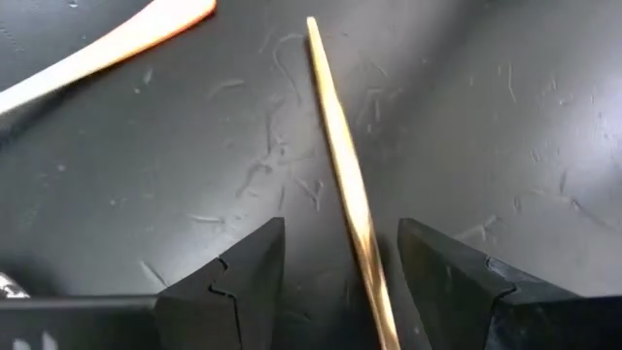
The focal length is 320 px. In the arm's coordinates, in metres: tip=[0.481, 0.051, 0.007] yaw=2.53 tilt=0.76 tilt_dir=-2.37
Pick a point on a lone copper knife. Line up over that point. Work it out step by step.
Lone copper knife: at (345, 175)
Where the gripper would land: (339, 236)
Offset right in the image ≈ 0.003 m
Offset up in the image ≈ 0.023 m
Image right, in the arm's axes = (cos(yaw), sin(yaw)) = (cos(2.53), sin(2.53)) = (-0.819, 0.574)
Image up, in the arm's axes = (-sin(yaw), cos(yaw)) = (-0.574, -0.819)
Move = offset right × image right + offset up × image up = 0.003 × (-0.819, 0.574) + 0.023 × (-0.574, -0.819) = (-0.016, -0.017) m
Goal = tip + move = (0.481, 0.051) + (-0.016, -0.017) = (0.465, 0.034) m
Distance to move = √((-0.016)² + (-0.017)²) = 0.023 m
Lined up before the move (within 0.02 m)? 0.023 ≥ 0.02, so no
